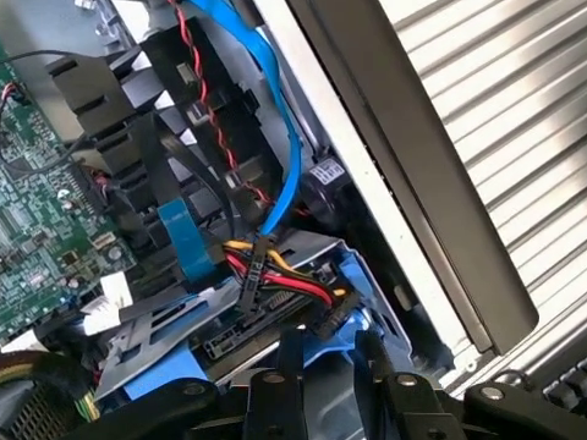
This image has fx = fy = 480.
The spot at pixel (494, 208) is how far from the blue lead at (223, 12)? Tell me briefly.
About 0.305 m, straight-line.
Depth of the blue lead at (223, 12) from the viewer? Answer in a sentence.
It's about 0.179 m away.
For this image, is the camera closer to the spot at pixel (70, 56) or not, when compared with the spot at pixel (557, 422)?
No.
camera to the spot at pixel (494, 208) distance pls
Tell me briefly.
About 0.403 m from the camera.
How far does the camera sit from the spot at pixel (526, 353)? Answer in a sentence.
I'd estimate 0.412 m.
Determine the distance from the spot at pixel (558, 50) to the spot at pixel (70, 56). Tell me briefly.
Best guess: 0.396 m.
depth check: the spot at pixel (558, 50) beyond the spot at pixel (310, 1)?
Yes.
what depth is the spot at pixel (124, 132) at
Tell me briefly.
Roughly 0.232 m from the viewpoint.
